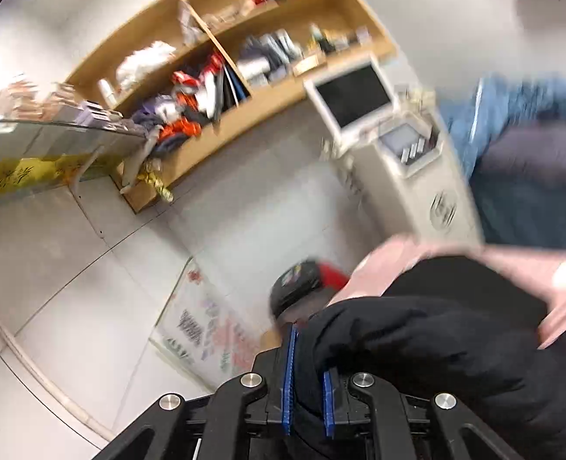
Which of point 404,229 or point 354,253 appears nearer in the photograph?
point 404,229

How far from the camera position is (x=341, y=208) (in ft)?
4.974

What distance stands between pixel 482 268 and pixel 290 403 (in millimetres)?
475

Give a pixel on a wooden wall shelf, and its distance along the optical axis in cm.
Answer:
[265,93], 105.3 cm

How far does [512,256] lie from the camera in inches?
17.27

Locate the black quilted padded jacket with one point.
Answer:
(417, 336)

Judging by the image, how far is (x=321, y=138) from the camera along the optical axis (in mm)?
1398

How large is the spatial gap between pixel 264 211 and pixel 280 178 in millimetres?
199

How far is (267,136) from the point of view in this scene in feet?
4.438

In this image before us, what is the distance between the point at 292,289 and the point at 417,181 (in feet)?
2.596

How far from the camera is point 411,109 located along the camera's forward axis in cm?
89.7

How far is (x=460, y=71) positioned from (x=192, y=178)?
1.930 meters

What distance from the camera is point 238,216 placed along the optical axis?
1.426 meters

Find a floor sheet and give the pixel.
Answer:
(208, 336)

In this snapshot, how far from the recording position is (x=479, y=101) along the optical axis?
3.356 ft

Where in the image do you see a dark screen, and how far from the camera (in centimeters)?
[352,97], 96.5 centimeters

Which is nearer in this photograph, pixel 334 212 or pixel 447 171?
pixel 447 171

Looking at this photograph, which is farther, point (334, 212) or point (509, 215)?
point (334, 212)

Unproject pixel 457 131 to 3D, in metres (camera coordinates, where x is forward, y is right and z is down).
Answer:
(1.062, 0.852, -0.520)

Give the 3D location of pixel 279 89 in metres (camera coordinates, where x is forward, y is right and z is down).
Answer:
(1.052, -0.028, -0.615)

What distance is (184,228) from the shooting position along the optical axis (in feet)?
4.530
